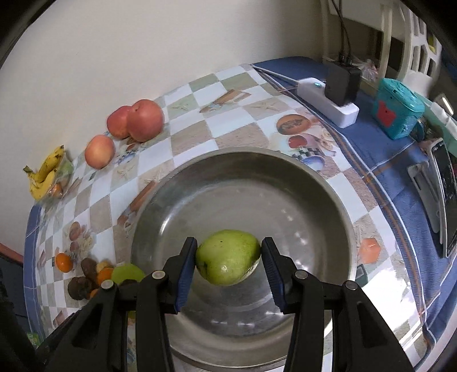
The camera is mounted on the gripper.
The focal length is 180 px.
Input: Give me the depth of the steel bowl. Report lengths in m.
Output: 0.149 meters.
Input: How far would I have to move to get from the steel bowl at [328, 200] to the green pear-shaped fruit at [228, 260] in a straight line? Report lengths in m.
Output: 0.114 meters.
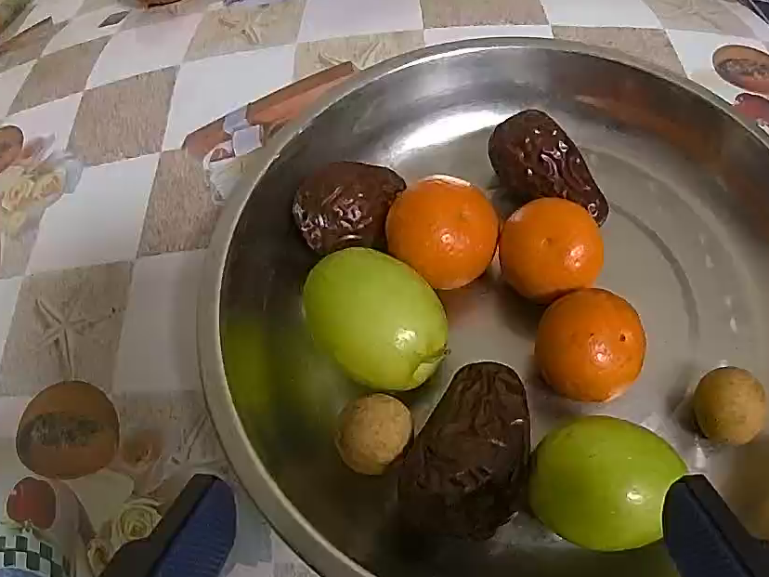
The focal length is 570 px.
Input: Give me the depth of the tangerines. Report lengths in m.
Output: 0.184 meters.
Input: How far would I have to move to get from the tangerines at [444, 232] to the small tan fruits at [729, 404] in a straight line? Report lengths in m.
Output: 0.109 meters.
